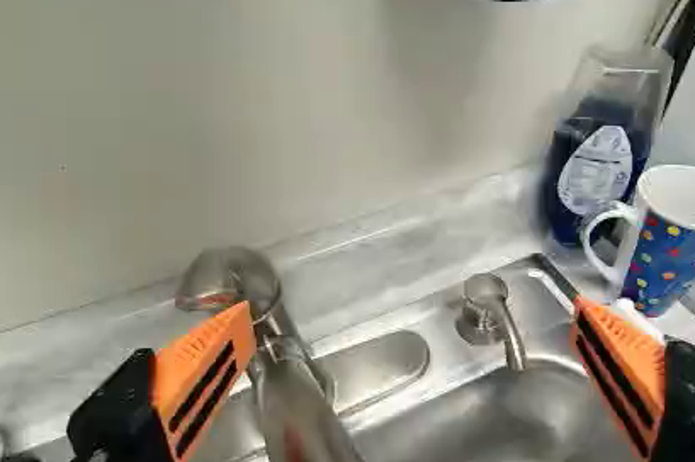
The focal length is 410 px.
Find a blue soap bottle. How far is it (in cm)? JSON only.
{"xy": [614, 104], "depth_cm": 36.0}
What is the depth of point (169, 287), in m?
0.363
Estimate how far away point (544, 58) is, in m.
0.381
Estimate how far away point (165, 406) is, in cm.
11.9
